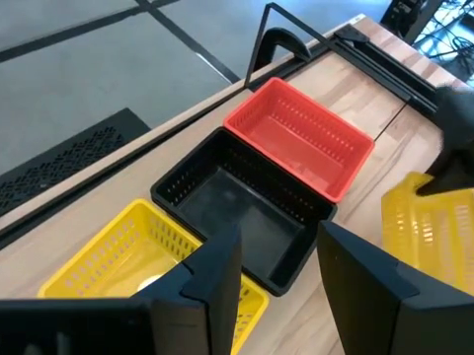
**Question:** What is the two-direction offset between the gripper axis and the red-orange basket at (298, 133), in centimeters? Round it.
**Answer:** It's 6cm right and 4cm down.

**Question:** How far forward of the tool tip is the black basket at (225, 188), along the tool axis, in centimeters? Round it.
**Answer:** Still 27cm.

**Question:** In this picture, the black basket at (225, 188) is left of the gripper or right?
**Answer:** Hmm, left.

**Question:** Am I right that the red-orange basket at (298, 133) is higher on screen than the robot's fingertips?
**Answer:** Yes.

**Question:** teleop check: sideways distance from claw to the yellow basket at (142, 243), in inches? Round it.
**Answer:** Maybe 5in left.

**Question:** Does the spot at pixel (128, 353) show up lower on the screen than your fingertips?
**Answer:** Yes.

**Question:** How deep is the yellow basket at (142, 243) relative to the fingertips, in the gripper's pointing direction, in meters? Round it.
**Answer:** Estimated 0.20m.

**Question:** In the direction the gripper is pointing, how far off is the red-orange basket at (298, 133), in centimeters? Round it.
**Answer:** Still 34cm.

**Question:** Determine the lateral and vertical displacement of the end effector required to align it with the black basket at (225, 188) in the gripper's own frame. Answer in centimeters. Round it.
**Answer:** The gripper should go 4cm left and 9cm down.

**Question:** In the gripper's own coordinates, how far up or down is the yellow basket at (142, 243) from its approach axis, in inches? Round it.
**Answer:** Shift 5in down.

